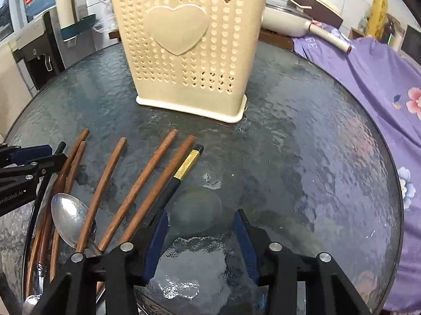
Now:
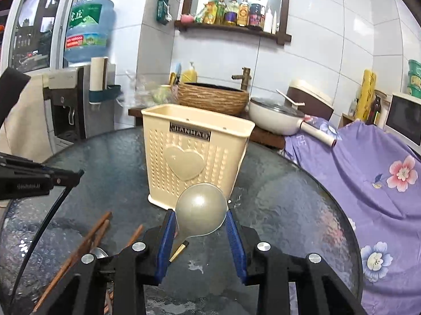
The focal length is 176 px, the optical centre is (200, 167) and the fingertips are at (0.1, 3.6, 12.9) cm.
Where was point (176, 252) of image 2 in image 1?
[186, 164]
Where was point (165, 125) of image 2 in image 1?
out of view
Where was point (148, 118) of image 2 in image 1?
out of view
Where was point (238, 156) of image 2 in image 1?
[260, 2]
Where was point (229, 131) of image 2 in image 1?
out of view
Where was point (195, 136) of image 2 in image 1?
out of view
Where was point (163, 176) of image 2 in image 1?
[150, 59]
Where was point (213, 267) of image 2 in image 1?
[233, 183]
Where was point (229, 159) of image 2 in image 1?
[247, 5]
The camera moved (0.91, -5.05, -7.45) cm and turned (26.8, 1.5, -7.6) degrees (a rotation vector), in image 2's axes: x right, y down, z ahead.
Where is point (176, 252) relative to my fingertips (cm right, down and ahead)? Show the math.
Match in image 1: (186, 164)
Lens distortion: small
With the camera's turn undone = (186, 164) rotated by (-26.8, -1.5, 7.6) degrees = (174, 249)
Disparity in y = 249 - 252 = -3 px, too small to triangulate
Depth by eye ≈ 21.5 cm
Right of the camera ≈ -3.2 cm
Down from the camera ≈ 11.3 cm
Offset = (right, down, depth) - fingertips = (-3.2, 11.3, 21.5) - (0.1, 3.6, 12.9) = (-3.3, 7.7, 8.6) cm
Between the fingers? no
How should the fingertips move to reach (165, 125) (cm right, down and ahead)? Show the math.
Match in image 1: out of view, so can't triangulate
Depth by eye ≈ 21.0 cm
Right of the camera ≈ -4.3 cm
Down from the camera ≈ -5.2 cm
Offset = (right, down, depth) - fingertips = (-4.3, -5.2, 21.0) - (0.1, 3.6, 12.9) = (-4.4, -8.8, 8.1) cm
Between the fingers? no
